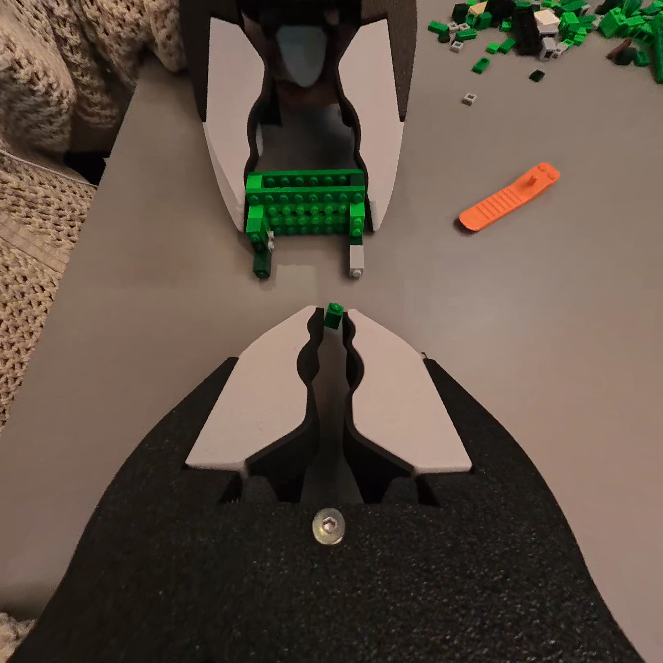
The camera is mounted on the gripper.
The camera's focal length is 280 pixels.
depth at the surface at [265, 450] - 0.07 metres
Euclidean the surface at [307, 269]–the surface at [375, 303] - 0.05 metres
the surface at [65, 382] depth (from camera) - 0.15 metres
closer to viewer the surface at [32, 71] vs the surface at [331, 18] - the surface at [331, 18]
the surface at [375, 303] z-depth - 0.16 metres
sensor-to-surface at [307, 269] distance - 0.17 metres
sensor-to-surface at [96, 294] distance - 0.17 metres
